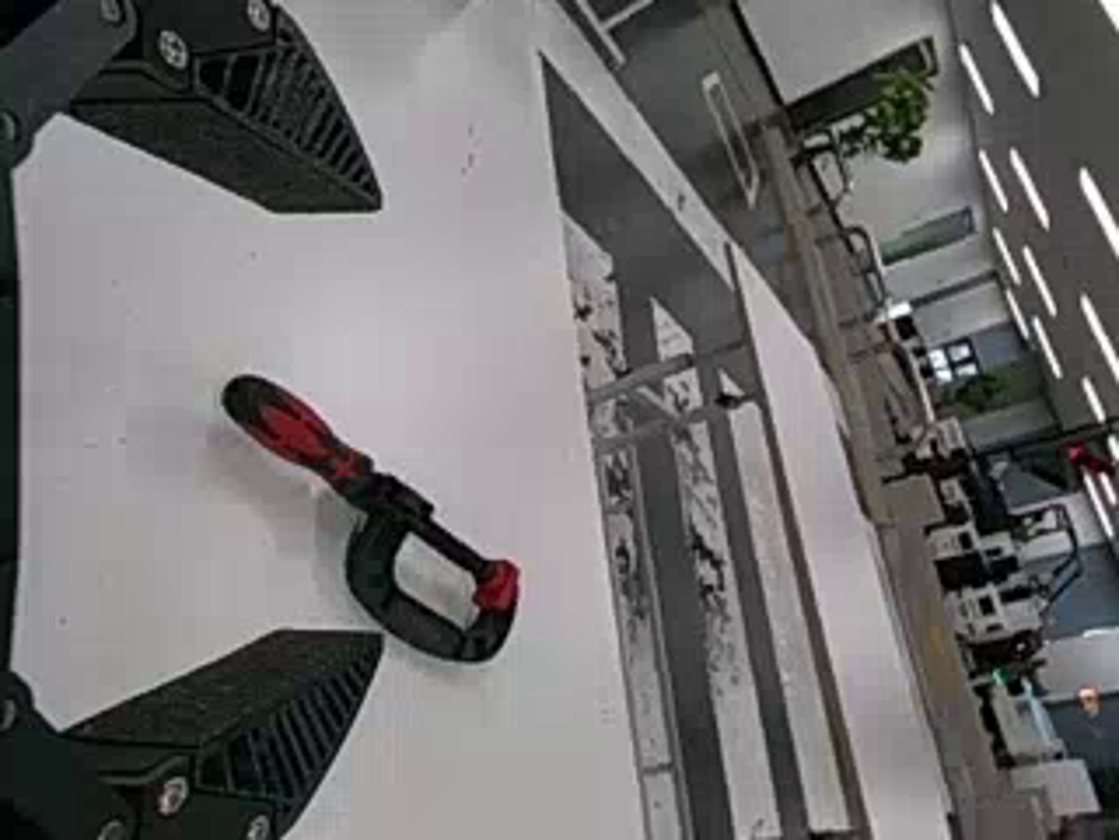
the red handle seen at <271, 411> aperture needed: 2.4 centimeters
